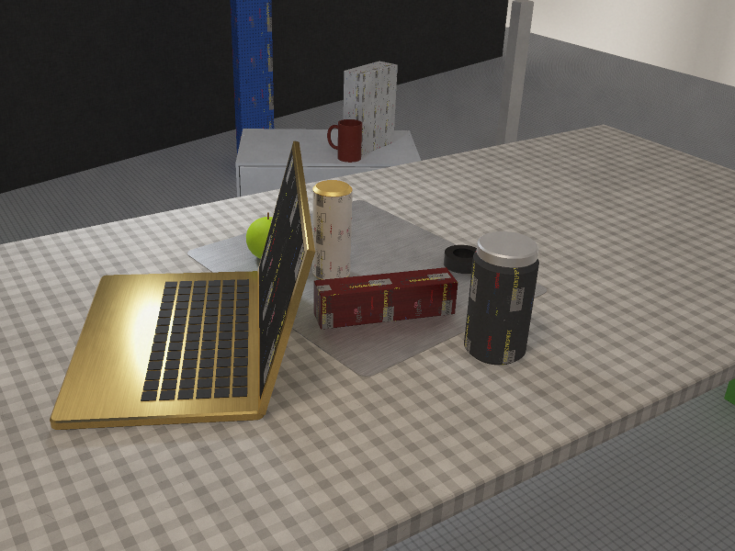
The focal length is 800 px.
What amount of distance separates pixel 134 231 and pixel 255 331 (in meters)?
0.377

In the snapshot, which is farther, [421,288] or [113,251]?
[113,251]

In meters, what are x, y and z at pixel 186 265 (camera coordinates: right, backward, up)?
(-0.260, -1.140, 0.014)

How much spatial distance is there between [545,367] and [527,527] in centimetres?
94.5

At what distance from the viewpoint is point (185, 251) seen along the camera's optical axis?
118.1cm

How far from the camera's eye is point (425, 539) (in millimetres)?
1720

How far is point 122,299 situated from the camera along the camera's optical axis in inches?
40.22

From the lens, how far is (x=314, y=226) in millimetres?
1079

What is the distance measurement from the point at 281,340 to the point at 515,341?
11.47 inches

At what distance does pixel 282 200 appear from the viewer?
3.280ft

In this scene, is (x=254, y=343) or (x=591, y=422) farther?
(x=254, y=343)

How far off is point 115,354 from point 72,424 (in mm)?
123

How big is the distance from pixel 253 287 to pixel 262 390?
25.9 cm

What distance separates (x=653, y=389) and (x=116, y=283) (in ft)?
2.259

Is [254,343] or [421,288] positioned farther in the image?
[421,288]

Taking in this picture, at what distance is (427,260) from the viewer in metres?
1.178

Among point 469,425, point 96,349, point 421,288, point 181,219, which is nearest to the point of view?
point 469,425

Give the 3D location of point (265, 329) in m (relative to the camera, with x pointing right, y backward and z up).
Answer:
(-0.117, -0.906, -0.061)

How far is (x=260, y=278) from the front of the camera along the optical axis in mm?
1050

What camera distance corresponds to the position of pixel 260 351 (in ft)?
2.966

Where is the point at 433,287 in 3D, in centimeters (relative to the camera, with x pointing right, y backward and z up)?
(8.4, -101.3, -1.6)

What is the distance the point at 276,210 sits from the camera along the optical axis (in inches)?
41.03

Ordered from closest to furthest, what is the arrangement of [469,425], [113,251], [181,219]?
1. [469,425]
2. [113,251]
3. [181,219]
